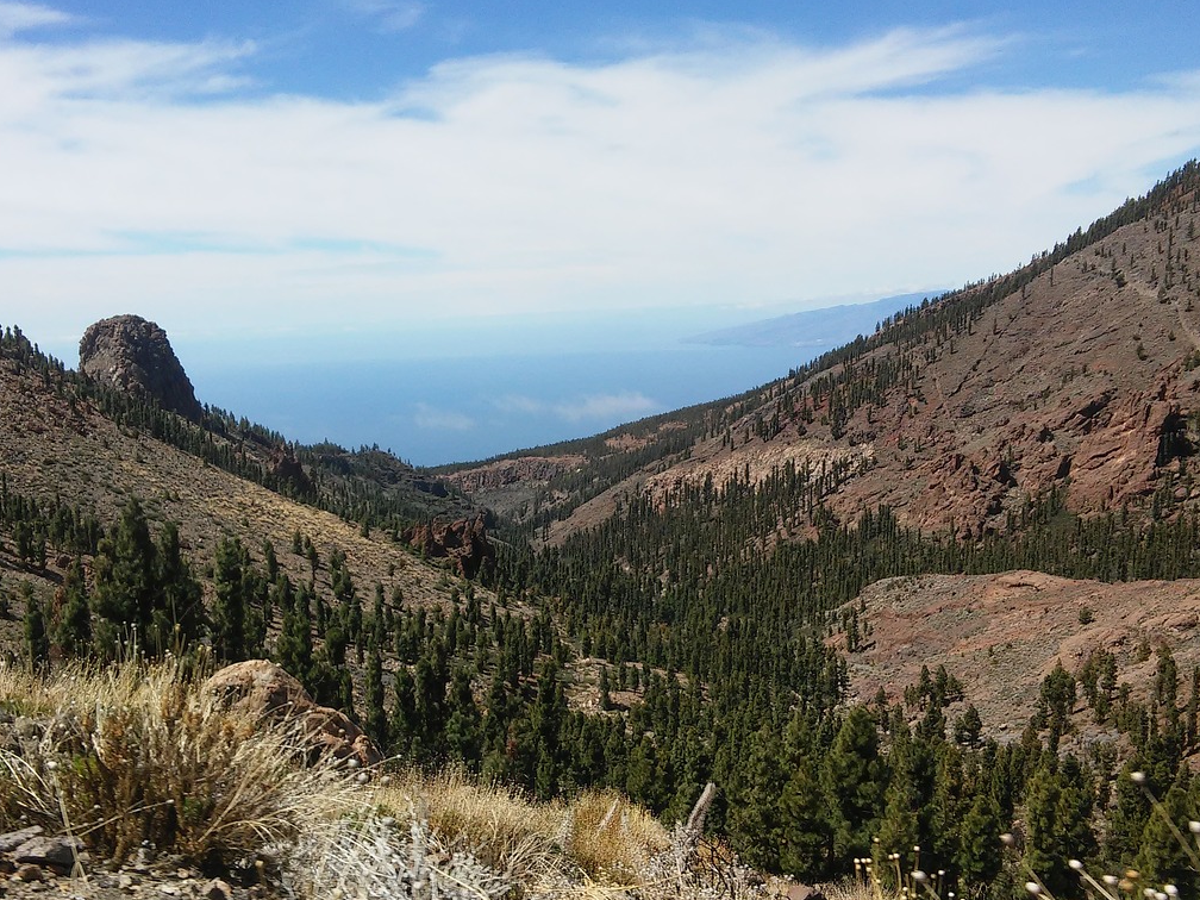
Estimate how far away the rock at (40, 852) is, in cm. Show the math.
Opposite edges: (16, 847), (76, 860)
Physical span ≈ 26.3 cm
Span in the image = √((76 - 16)² + (860 - 847)²) = 61 px
Focal length ≈ 810 px
Distance from the camera = focal length · physical span / span in the image = 810 · 26.3 / 61 = 349.2 cm
